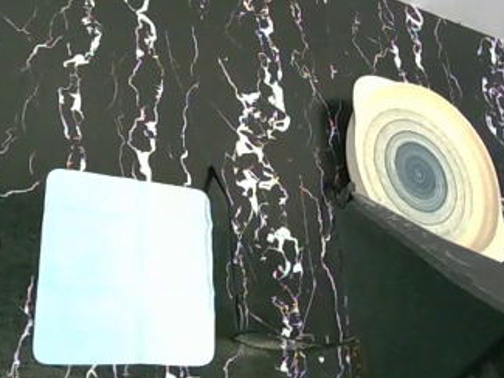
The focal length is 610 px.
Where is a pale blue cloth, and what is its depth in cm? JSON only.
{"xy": [126, 285], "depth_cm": 44.1}
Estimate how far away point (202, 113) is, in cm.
52.9
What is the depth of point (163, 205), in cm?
47.9
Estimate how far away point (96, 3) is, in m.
0.529
